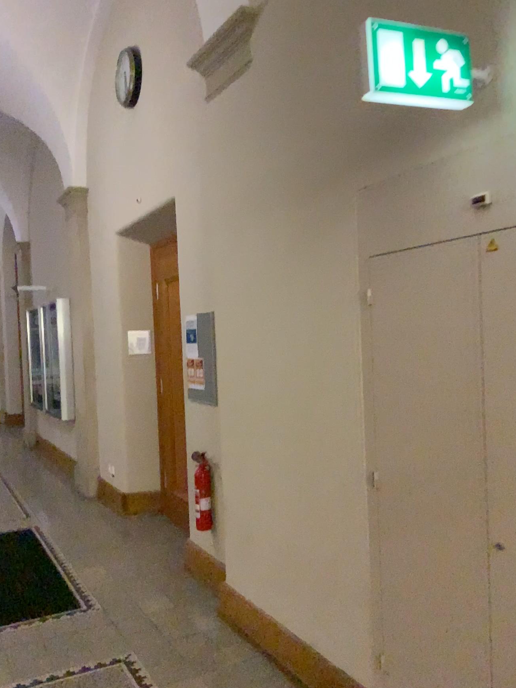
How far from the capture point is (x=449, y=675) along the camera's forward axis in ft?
7.05

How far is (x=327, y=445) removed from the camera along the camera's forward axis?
275 centimetres

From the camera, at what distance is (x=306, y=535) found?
293cm

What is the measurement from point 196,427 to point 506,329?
104 inches

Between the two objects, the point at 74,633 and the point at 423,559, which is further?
the point at 74,633

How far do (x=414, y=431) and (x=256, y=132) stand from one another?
176 centimetres

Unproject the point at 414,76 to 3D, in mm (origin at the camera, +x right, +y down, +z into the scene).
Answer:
(428, -735, 1745)

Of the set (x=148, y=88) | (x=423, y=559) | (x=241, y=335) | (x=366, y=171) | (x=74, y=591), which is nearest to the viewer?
(x=423, y=559)

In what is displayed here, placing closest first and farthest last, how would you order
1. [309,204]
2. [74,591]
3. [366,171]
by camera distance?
[366,171] < [309,204] < [74,591]

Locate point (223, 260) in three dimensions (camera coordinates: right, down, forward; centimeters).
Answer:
(-20, -47, 361)

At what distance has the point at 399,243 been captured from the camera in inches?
90.4

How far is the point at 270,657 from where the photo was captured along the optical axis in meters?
3.15

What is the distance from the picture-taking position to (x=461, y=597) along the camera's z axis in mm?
2077

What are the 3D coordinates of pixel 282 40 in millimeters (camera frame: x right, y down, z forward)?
(114, -1396, 2920)

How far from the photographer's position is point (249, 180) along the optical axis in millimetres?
3276

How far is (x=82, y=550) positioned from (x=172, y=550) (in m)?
0.68

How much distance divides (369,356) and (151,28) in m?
3.55

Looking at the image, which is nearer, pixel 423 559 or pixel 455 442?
pixel 455 442

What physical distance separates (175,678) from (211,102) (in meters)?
3.04

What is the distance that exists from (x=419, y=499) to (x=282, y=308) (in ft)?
3.80

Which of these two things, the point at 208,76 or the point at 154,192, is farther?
the point at 154,192

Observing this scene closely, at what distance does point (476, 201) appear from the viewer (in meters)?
1.96

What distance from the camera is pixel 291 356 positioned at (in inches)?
117
